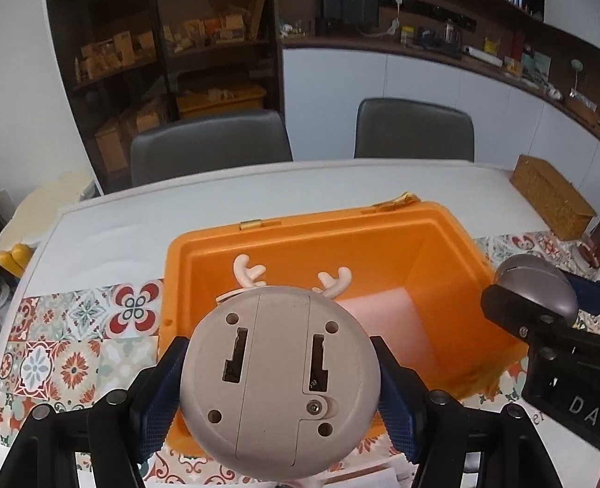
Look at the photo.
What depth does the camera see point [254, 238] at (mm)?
Somewhere near 263mm.
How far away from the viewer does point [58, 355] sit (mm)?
Its depth is about 286mm.
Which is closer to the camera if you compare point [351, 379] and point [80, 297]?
Point [351, 379] is in front.
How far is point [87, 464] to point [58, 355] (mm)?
Somewhere around 175mm.
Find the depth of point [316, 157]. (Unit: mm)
1118mm.
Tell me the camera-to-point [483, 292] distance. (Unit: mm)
It's 130mm away.
